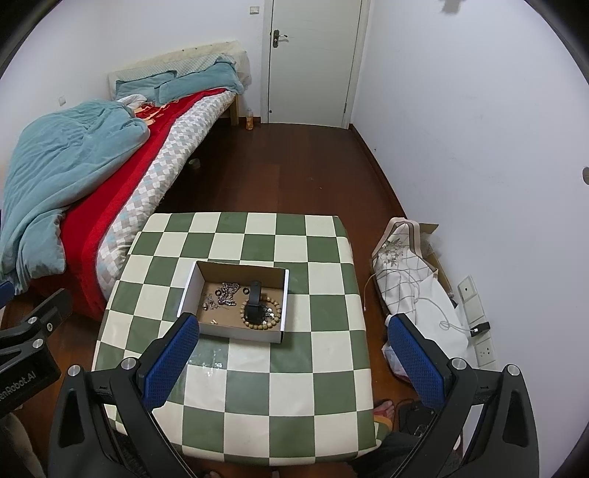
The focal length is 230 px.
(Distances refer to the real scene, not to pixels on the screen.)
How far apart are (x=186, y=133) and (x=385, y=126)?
134.4cm

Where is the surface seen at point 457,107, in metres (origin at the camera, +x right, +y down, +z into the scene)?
(0.725, -0.633, 0.653)

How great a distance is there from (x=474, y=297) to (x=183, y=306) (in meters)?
0.93

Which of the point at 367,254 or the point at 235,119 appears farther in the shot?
the point at 235,119

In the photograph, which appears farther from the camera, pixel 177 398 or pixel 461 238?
pixel 461 238

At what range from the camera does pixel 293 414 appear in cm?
31.3

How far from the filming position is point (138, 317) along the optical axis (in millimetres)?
391

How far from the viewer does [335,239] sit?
56.5 cm

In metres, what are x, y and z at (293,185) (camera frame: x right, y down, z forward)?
(0.005, -0.421, 1.452)

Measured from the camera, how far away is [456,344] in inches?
22.37

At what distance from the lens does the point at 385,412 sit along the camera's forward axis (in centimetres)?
62.5

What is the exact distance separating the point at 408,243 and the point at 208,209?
107.8 centimetres

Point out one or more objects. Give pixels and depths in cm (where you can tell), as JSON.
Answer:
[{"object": "black watch", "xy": [253, 305], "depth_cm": 38.8}, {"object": "open cardboard box", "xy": [235, 332], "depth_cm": 36.2}, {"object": "green-and-white checked table", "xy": [257, 405], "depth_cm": 31.9}, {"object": "bottle", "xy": [250, 123], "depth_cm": 200.5}, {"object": "silver chain", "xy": [229, 292]}, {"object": "wooden bead bracelet", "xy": [277, 314]}]

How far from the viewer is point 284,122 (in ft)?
7.13

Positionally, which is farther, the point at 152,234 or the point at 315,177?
the point at 315,177

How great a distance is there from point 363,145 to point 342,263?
174.7 cm

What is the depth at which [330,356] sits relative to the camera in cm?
38.5

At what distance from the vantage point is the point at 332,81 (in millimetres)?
1773
